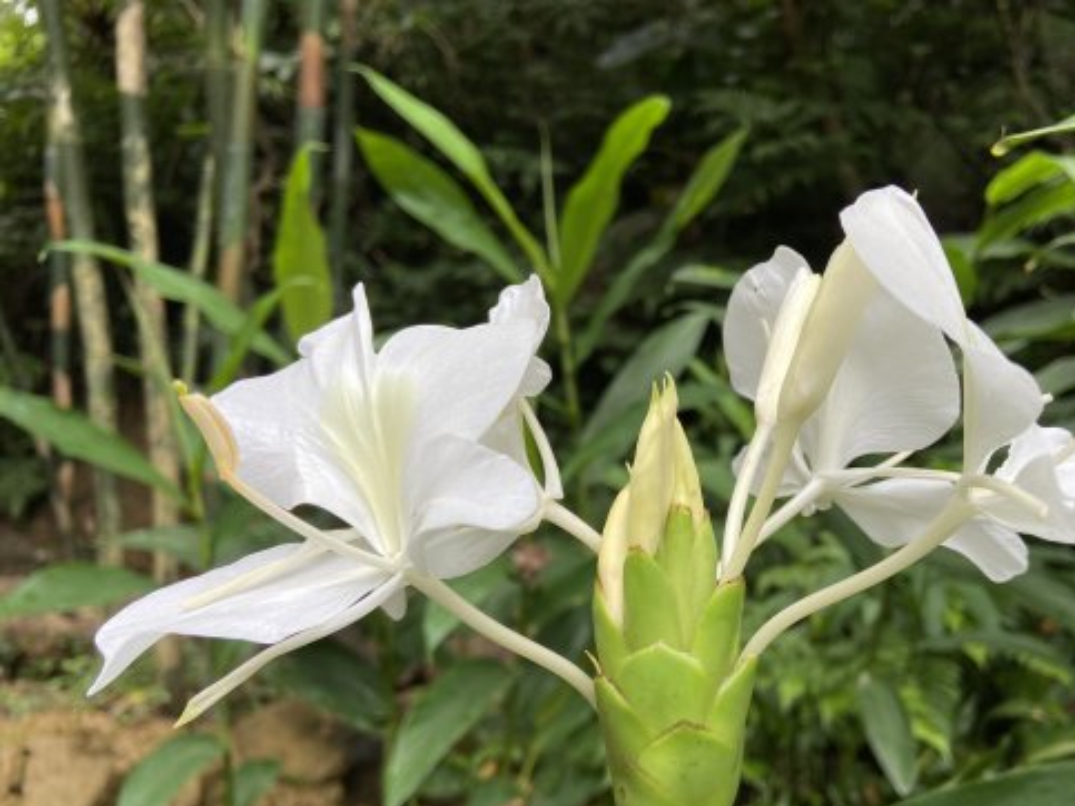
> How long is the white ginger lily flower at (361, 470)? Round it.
11 cm.
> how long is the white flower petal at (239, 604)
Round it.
6 cm.
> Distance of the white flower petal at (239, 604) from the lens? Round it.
31 cm.
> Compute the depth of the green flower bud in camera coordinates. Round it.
30 cm.
